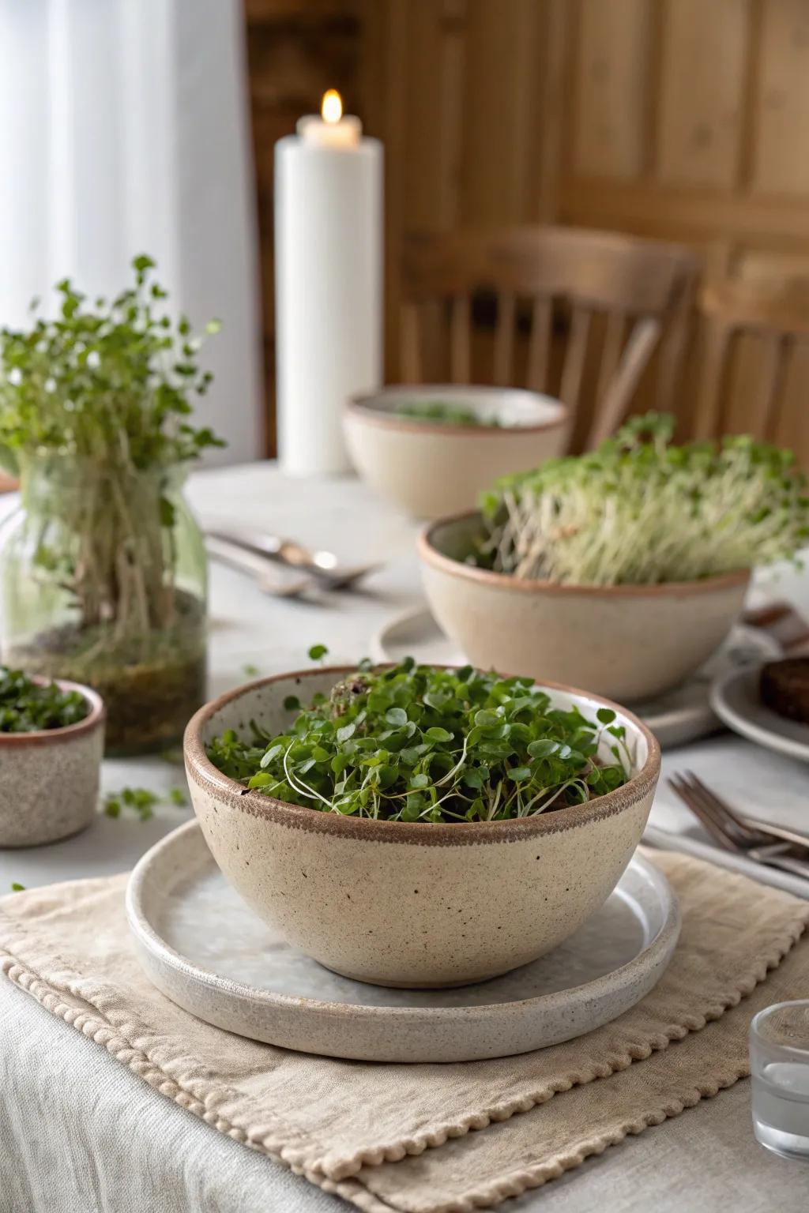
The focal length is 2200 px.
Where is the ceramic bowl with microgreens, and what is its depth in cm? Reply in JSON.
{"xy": [421, 814], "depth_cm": 72.9}
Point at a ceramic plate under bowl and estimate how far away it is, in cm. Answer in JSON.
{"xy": [369, 1015], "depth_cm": 71.4}
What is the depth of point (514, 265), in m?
1.95
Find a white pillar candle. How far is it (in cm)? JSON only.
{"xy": [326, 283], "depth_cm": 159.5}
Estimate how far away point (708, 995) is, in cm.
76.0
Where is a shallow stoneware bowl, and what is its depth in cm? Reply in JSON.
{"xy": [414, 865], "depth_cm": 70.7}
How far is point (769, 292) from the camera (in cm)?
165.0
